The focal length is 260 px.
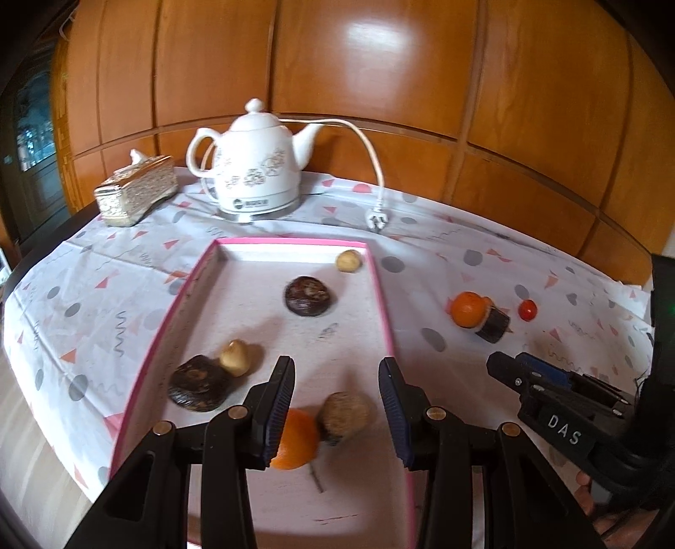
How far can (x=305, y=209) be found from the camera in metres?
0.42

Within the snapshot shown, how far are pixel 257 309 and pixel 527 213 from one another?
53.8cm

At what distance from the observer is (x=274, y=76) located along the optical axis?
37.2 centimetres

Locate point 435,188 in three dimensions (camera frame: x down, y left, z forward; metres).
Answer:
(-0.207, -0.197, 0.451)

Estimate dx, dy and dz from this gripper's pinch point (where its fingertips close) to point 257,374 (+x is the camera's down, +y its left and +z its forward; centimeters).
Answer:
(2.8, 6.1, 6.2)

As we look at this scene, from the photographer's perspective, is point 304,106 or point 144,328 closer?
point 144,328

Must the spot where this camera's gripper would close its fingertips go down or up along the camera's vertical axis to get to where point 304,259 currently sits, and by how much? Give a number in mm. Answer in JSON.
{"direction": "up", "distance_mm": 76}

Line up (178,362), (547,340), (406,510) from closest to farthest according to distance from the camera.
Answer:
(406,510) < (178,362) < (547,340)

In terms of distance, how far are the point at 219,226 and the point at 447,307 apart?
329 mm

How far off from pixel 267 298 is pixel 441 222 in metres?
0.35

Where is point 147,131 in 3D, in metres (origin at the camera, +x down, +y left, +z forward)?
(-0.466, 0.538, 0.485)

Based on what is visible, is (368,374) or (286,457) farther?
(368,374)

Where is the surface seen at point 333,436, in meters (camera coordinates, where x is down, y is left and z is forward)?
(0.086, 0.001, 0.140)

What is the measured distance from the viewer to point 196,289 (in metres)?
0.24

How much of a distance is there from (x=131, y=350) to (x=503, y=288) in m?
0.47

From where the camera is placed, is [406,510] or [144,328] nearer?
[406,510]

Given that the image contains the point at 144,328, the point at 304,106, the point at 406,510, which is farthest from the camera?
the point at 304,106

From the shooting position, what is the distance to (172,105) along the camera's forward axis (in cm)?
43.0

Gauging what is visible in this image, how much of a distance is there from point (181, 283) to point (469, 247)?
39.5cm

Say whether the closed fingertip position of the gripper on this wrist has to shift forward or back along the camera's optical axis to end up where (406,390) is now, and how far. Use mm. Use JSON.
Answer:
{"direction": "back", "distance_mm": 41}

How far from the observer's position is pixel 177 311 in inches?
8.15

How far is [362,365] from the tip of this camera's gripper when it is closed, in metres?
0.08

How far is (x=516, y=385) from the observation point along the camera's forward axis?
0.12m

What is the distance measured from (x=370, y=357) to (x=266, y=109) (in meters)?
0.51

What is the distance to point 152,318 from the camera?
22.6 centimetres

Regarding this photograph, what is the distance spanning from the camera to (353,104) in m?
0.39

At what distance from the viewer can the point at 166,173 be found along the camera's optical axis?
0.43 m
